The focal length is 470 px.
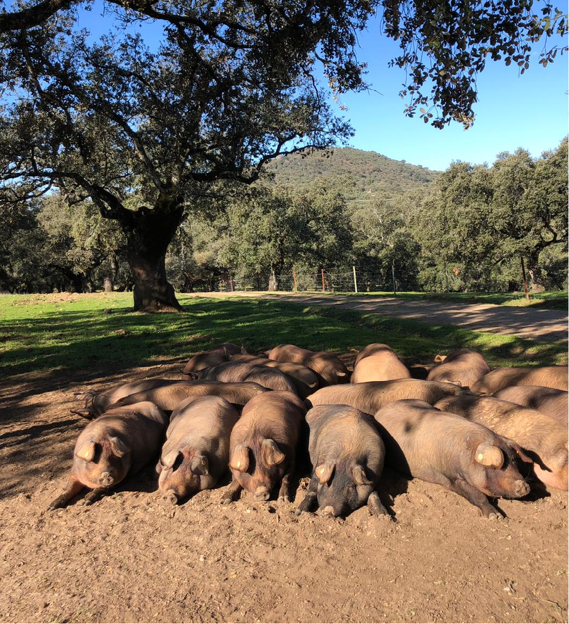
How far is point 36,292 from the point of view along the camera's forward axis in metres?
54.3

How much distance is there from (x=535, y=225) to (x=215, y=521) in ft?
91.9

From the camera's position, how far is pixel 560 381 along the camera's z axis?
5266 millimetres

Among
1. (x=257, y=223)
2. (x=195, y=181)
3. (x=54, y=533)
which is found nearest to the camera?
(x=54, y=533)

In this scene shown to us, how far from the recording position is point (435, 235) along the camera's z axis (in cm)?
3022

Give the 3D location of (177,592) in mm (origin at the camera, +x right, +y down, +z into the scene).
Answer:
(-660, 1727, 2920)

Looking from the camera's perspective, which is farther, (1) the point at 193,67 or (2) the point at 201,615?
(1) the point at 193,67

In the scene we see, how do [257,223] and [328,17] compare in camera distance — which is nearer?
[328,17]

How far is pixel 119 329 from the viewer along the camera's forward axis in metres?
13.1

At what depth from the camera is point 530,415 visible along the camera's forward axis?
412 centimetres

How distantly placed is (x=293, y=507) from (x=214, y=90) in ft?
36.0

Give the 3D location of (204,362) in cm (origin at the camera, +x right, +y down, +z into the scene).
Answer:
(-130, 82, 768)

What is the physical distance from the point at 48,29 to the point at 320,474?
43.4 feet

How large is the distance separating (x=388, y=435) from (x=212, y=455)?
1.63 meters

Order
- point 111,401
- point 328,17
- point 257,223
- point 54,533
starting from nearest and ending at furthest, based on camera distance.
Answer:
point 54,533 < point 111,401 < point 328,17 < point 257,223

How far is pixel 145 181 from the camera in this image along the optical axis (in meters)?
17.7

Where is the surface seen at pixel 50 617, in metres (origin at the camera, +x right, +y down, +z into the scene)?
(-1.37, 1.78, 2.78)

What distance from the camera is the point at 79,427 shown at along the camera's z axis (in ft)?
19.2

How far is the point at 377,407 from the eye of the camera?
5.08 metres

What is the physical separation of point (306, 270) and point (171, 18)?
30.9 m

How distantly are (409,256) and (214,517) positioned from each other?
4484cm

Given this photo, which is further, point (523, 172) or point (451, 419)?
point (523, 172)

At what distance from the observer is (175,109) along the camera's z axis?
12.3m
